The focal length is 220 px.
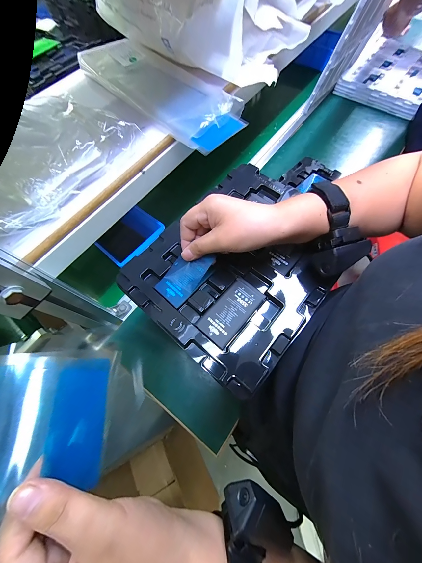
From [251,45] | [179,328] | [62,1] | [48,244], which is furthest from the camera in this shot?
[62,1]

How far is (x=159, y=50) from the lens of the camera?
411mm

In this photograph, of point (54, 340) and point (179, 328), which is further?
point (54, 340)

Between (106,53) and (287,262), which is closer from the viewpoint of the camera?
(287,262)

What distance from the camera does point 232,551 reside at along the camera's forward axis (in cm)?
17.4

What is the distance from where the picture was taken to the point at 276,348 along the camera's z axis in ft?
0.80

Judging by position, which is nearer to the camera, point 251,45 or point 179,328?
point 179,328

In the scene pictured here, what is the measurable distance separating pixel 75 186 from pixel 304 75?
1.01m

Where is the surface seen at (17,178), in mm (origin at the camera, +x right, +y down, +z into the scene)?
(-235, -125, 263)

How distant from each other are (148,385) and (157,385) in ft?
0.06

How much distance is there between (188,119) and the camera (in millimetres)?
335

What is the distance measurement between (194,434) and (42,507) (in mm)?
302

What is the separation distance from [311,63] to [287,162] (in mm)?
504

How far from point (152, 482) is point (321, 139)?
1.45 m

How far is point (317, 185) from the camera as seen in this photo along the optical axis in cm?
24.6

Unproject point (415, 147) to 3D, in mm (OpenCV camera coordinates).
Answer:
(610, -401, 644)

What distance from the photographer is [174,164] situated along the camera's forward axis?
1.247 ft

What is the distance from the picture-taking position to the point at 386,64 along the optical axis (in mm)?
735

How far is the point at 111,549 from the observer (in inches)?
4.97

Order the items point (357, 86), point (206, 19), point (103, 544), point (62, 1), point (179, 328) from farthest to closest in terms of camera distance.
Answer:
point (357, 86) > point (62, 1) > point (206, 19) > point (179, 328) > point (103, 544)

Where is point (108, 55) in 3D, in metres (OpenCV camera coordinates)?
(-0.196, -0.432, 0.412)

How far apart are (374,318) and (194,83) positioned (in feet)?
1.52

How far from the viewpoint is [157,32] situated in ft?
1.21
